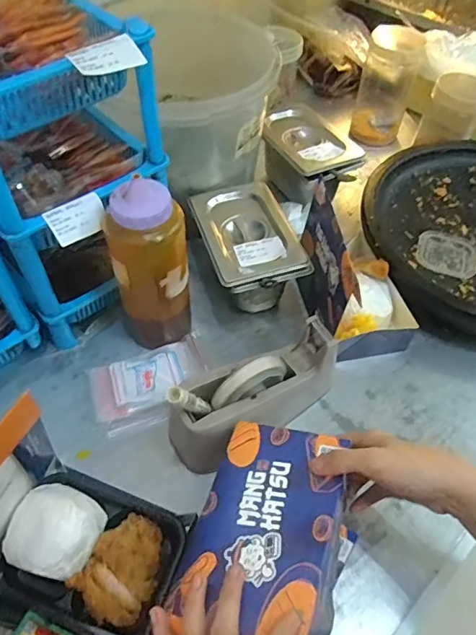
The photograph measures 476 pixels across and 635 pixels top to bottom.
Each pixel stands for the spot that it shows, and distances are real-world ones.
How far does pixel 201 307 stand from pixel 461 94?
1.720ft

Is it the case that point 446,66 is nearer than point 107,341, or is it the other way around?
point 107,341

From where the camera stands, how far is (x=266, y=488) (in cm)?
42.4

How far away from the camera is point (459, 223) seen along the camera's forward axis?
2.390ft

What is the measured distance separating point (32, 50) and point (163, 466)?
434mm

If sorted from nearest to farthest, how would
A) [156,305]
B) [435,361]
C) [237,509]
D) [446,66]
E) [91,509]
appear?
1. [237,509]
2. [91,509]
3. [156,305]
4. [435,361]
5. [446,66]

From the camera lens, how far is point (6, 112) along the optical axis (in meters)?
0.412

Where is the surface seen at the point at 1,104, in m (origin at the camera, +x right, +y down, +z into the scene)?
(-0.194, -0.174, 0.405)

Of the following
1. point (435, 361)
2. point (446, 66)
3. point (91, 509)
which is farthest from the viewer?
point (446, 66)

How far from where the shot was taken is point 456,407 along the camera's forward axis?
59.6cm

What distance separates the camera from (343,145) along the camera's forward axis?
2.437 ft

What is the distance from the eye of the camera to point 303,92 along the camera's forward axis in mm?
1000

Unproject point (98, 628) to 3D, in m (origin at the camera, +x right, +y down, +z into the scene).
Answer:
(-0.125, 0.278, 0.443)

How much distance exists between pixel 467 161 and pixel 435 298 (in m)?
0.310

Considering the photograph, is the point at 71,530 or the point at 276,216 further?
the point at 276,216

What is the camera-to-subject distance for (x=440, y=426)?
58.4 cm

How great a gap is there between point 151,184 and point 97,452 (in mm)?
297

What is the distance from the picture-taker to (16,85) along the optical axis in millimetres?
409

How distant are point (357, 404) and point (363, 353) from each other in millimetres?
75

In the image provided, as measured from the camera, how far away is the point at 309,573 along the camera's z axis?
14.31 inches

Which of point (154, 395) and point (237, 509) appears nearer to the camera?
point (237, 509)

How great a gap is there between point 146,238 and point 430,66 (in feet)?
2.170

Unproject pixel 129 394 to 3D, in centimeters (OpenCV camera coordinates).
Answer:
(-12.6, 8.9, 57.6)
